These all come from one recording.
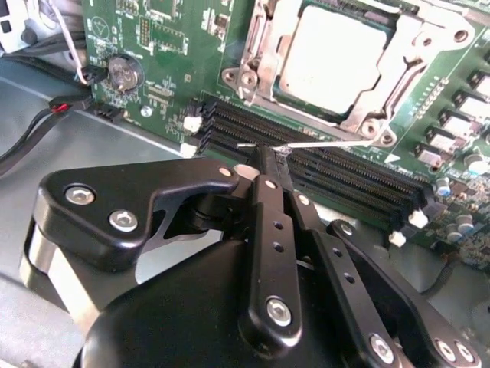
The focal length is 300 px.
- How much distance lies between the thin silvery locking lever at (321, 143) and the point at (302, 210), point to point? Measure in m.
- 0.072 meters.
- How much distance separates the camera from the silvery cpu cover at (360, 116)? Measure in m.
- 0.156 meters.
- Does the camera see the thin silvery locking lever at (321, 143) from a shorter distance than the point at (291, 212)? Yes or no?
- No.
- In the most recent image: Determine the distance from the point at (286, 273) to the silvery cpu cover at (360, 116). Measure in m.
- 0.111 meters.
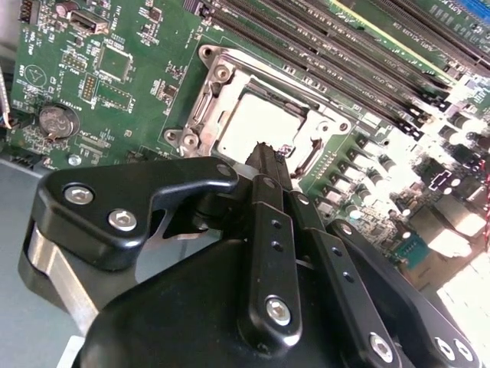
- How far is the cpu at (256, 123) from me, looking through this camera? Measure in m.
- 0.182 meters.
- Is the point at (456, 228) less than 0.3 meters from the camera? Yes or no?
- Yes.
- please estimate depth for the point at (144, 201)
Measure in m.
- 0.080 meters.
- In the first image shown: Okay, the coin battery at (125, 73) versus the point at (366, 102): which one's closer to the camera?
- The point at (366, 102).
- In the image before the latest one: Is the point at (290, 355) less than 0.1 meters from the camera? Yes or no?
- Yes.
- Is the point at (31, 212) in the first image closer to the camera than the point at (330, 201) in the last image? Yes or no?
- Yes.
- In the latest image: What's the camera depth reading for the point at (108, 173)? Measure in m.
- 0.082 meters.
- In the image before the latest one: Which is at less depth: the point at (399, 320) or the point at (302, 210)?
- The point at (399, 320).
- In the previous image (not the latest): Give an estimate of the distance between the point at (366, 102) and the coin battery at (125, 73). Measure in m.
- 0.143 meters.
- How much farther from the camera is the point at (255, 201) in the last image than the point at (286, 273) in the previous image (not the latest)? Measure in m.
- 0.030 meters.
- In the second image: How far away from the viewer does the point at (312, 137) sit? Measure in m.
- 0.192 meters.
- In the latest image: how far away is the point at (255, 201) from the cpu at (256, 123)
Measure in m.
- 0.089 meters.
